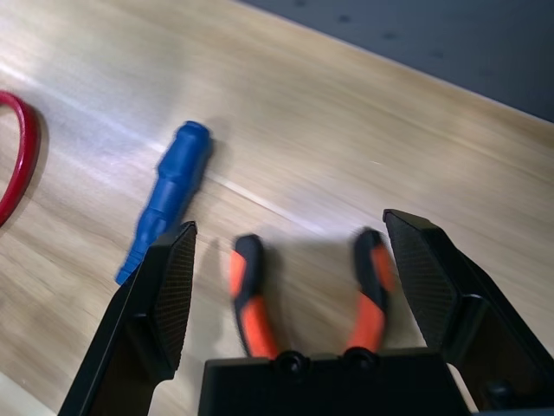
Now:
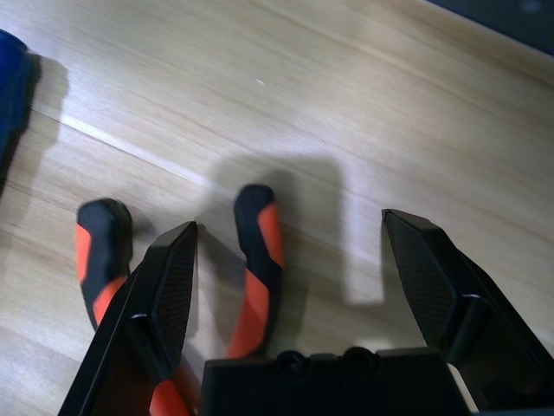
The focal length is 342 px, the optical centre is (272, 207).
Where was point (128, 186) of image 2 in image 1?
[270, 236]
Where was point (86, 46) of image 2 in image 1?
[247, 133]
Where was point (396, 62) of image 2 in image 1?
[485, 151]
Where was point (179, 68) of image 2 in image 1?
[314, 151]
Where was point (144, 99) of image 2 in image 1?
[286, 172]
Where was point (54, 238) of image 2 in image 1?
[210, 272]
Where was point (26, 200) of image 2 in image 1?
hidden
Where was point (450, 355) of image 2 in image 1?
on the gripper
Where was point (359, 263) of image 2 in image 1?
hidden
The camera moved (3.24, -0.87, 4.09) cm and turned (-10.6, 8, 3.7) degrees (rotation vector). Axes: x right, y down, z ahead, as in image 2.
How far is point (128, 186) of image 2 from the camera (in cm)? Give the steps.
In image 1: (270, 236)
Lens distortion: small
Corrected for the turn = (270, 236) rotated by (10.6, -8, -3.7) degrees = (222, 174)
Disparity in x = 222 - 128 = 94 px
Pixels from centre = 222 - 272 = -50 px
Depth = (focal length * move right - pixels from centre * move ahead) / disparity = (342 * 3.24 - (-50) * 4.09) / 94 = (1108.08 - (-204.5)) / 94 = 1312.58 / 94 = 14.0 cm
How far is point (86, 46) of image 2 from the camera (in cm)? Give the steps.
In image 1: (247, 133)
Lens distortion: small
Corrected for the turn = (247, 133) rotated by (10.6, -8, -3.7) degrees = (188, 64)
Disparity in x = 188 - 86 = 102 px
Pixels from centre = 188 - 272 = -84 px
Depth = (focal length * move right - pixels from centre * move ahead) / disparity = (342 * 3.24 - (-84) * 4.09) / 102 = (1108.08 - (-343.56)) / 102 = 1451.64 / 102 = 14.2 cm
